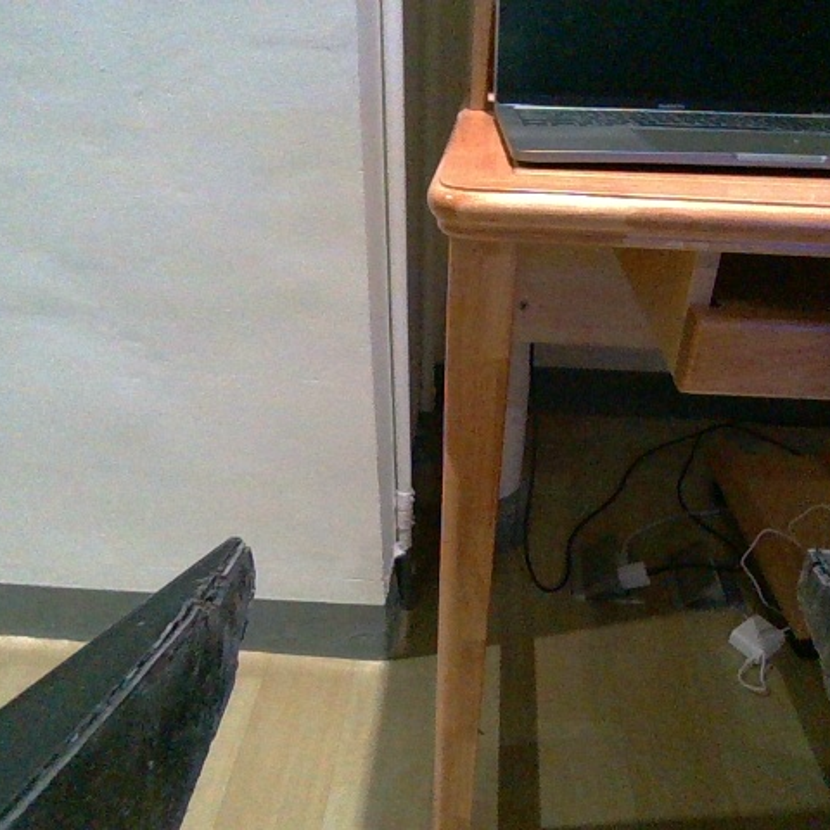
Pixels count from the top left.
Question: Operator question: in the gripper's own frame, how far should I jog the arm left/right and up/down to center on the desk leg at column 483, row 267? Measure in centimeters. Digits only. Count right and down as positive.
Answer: [0.2, 4.1]

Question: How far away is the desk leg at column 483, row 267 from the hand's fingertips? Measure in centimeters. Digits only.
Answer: 28.5

